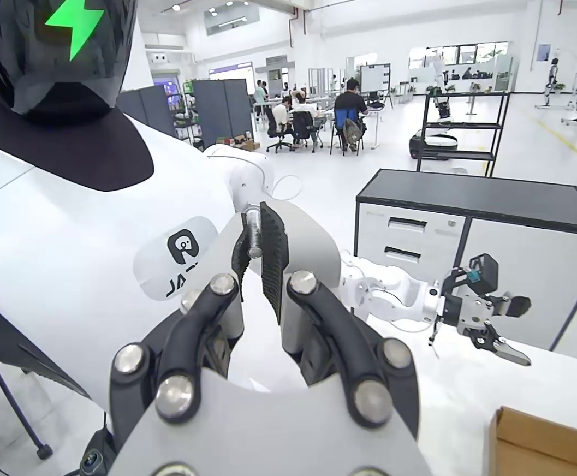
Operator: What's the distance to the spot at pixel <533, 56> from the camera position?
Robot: 455.6 centimetres
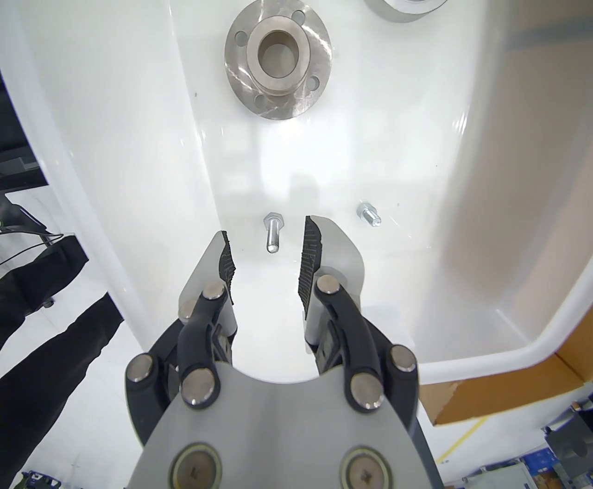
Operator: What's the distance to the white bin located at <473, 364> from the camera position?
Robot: 10.6 centimetres
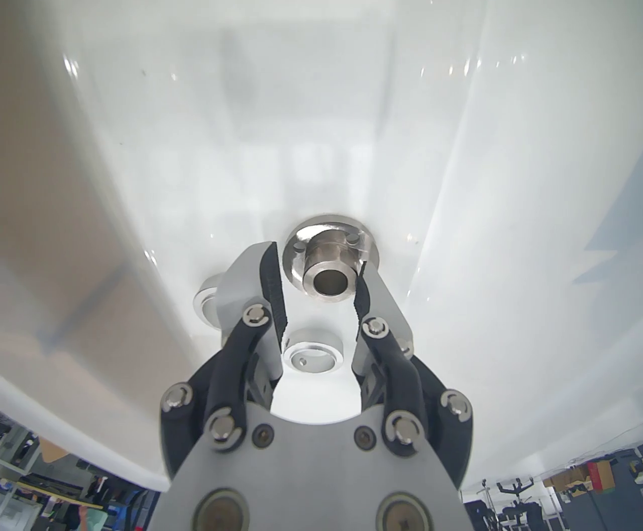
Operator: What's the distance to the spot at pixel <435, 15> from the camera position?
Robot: 8.0 centimetres
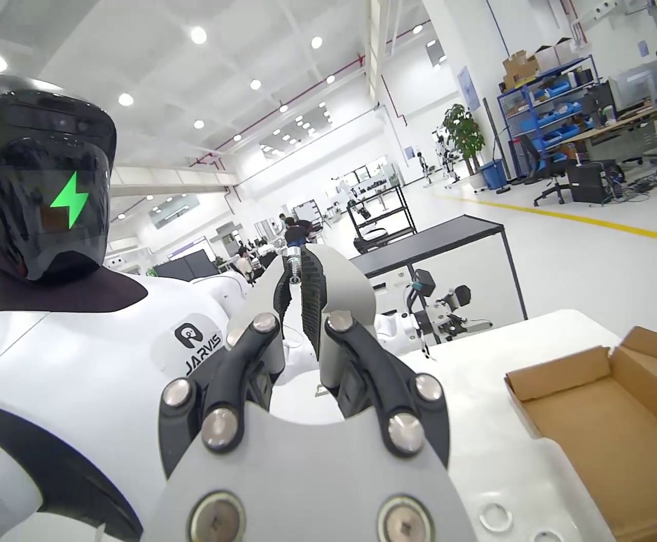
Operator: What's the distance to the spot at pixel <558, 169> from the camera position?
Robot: 329.2 centimetres
